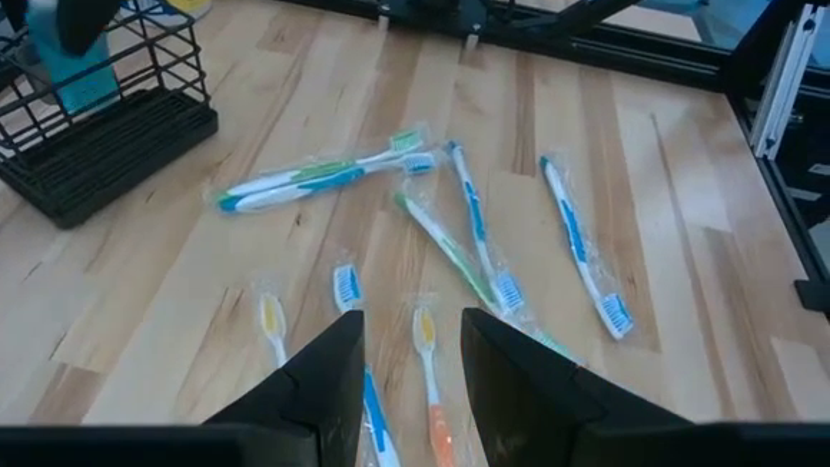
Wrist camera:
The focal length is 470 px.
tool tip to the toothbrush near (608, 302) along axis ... 20 cm
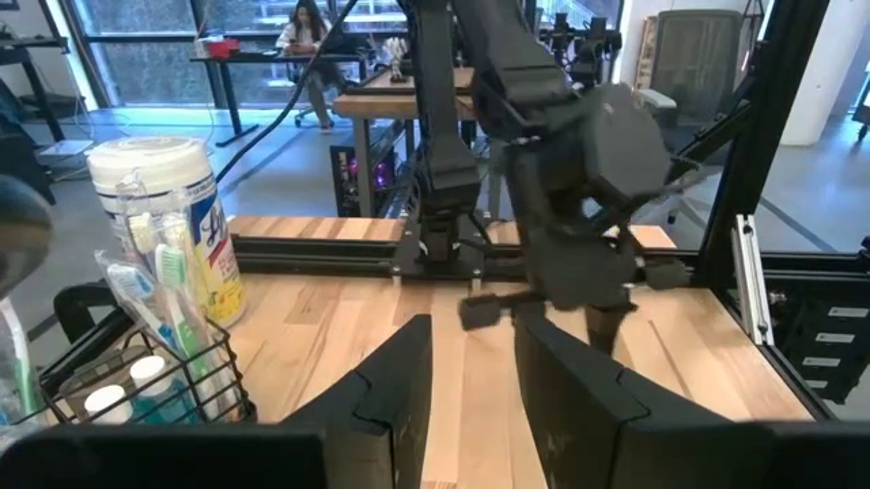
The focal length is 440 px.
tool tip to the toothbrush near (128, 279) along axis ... 16 cm
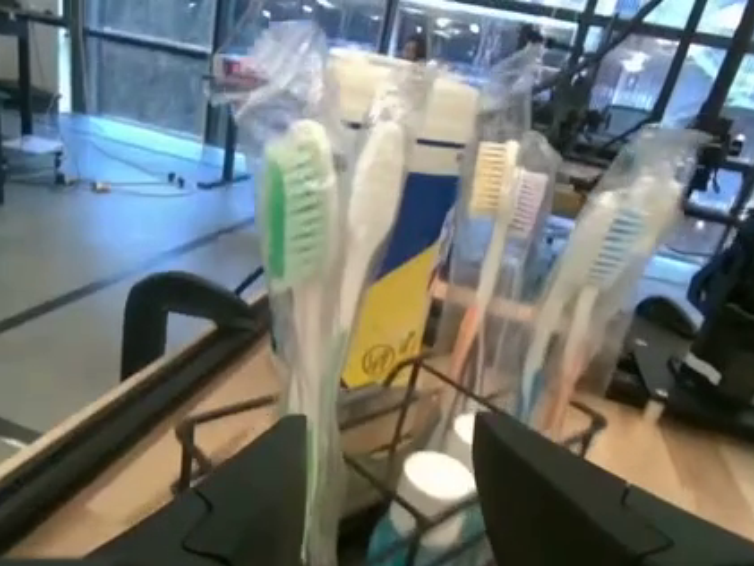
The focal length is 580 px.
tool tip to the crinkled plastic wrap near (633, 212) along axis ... 7 cm
